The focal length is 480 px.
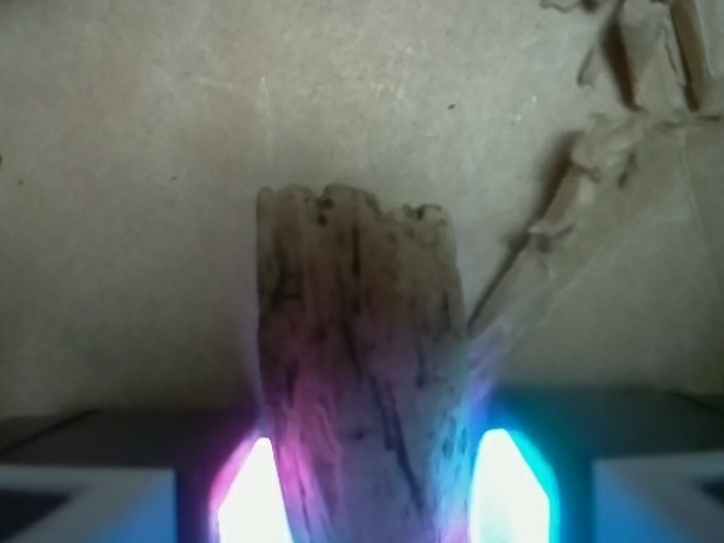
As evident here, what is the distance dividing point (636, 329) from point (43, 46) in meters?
0.081

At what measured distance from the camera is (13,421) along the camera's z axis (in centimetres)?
5.9

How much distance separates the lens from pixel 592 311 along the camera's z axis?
0.061 meters

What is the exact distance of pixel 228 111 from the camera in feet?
0.181

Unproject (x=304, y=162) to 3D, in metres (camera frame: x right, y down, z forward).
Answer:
(-0.007, -0.013, 0.057)

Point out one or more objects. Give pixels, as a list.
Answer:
- wood chip (359, 391)

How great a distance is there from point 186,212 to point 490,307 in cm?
3.9

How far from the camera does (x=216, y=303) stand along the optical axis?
0.059m

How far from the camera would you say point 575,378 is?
6.2 centimetres

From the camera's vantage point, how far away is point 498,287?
0.197ft

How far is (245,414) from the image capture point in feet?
0.203

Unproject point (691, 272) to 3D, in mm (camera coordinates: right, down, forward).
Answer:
(43, 0, 60)

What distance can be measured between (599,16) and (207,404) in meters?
0.068

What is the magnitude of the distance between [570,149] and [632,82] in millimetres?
11

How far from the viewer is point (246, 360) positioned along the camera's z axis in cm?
6.1
